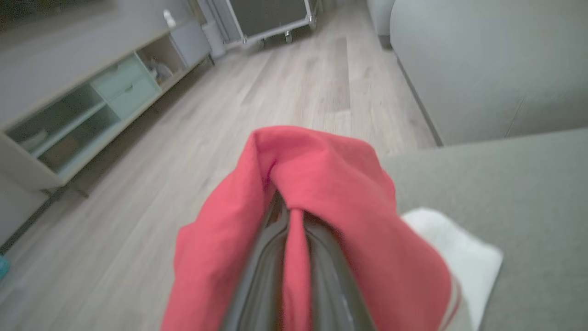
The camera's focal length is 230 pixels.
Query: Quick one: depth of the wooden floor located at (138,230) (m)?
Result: Measured from the camera, the wooden floor located at (138,230) is 0.949m away.
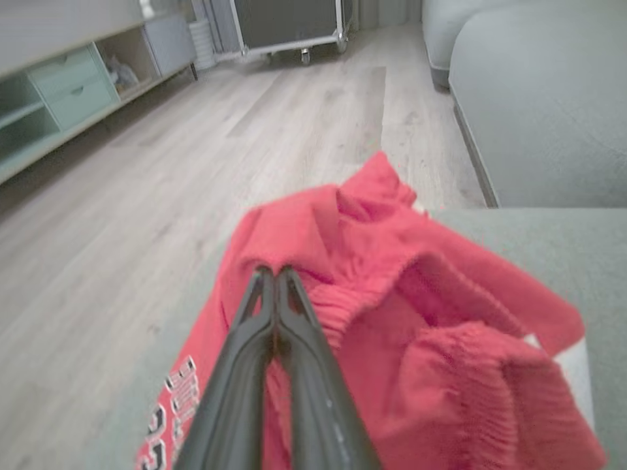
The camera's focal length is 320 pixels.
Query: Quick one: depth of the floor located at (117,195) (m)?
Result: Measured from the camera, the floor located at (117,195) is 1.248m away.
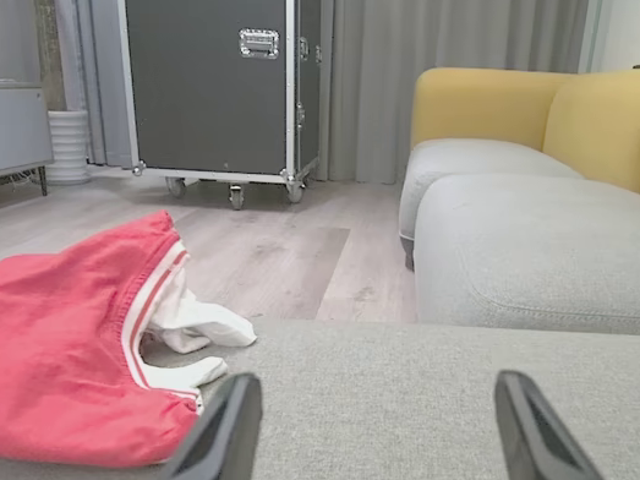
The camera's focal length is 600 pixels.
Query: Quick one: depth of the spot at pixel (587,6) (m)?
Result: Measured from the camera, the spot at pixel (587,6) is 3.563m away.
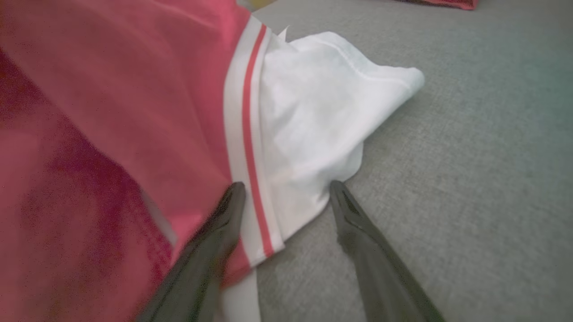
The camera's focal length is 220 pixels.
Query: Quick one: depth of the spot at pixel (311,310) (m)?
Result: Measured from the camera, the spot at pixel (311,310) is 0.077m away.
